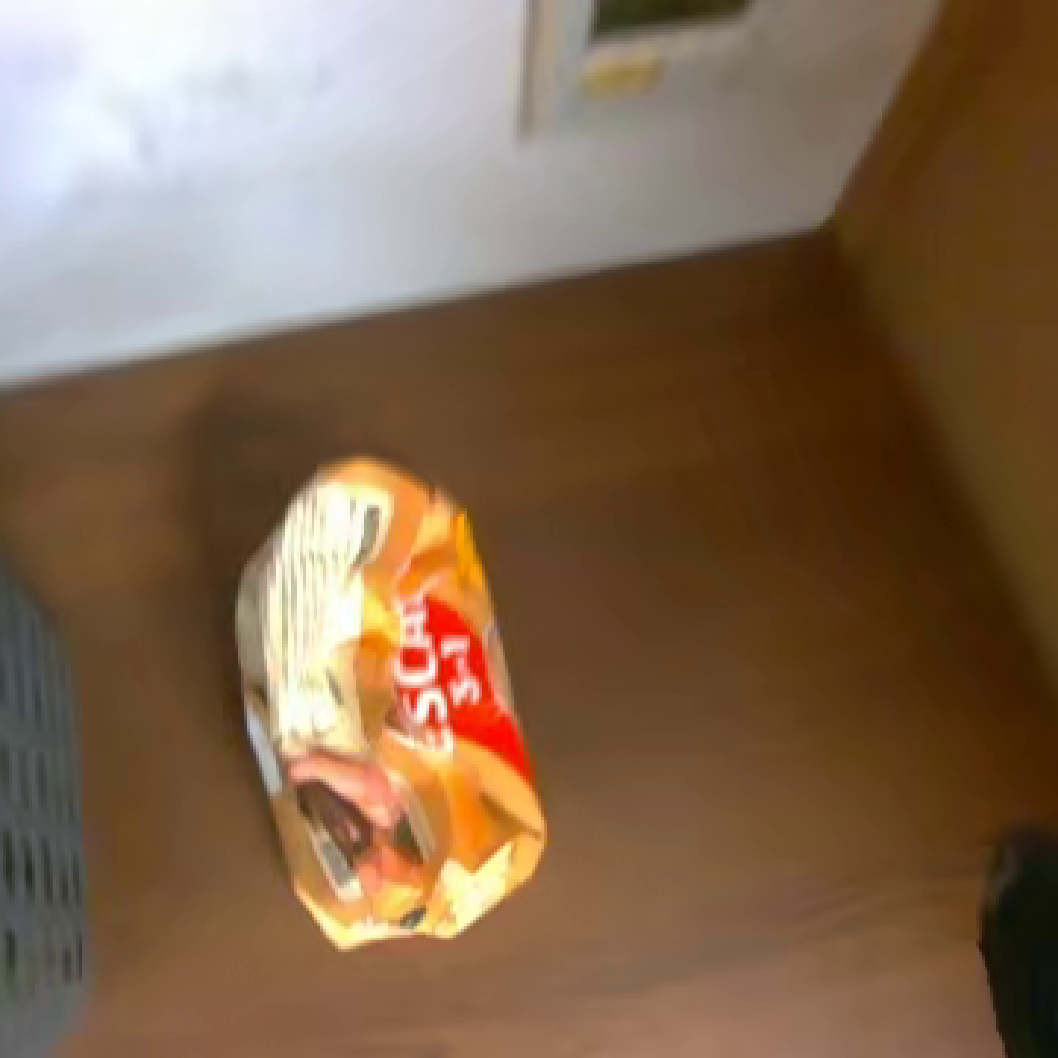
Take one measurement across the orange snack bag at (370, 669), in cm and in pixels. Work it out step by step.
Actual size ~ 19.0 cm
Edges: (321, 471), (436, 936)
Size in the image = sqrt((436 - 321)**2 + (936 - 471)**2) = 479 px
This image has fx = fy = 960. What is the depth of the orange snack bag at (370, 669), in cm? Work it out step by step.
Distance = focal length * actual size / size in the image = 960 * 19.0 / 479 = 38.1 cm
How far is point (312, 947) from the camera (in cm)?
46.9
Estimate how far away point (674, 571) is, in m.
0.56
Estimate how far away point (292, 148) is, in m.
0.48
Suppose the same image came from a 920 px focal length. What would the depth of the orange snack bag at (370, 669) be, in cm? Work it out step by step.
Distance = focal length * actual size / size in the image = 920 * 19.0 / 479 = 36.5 cm
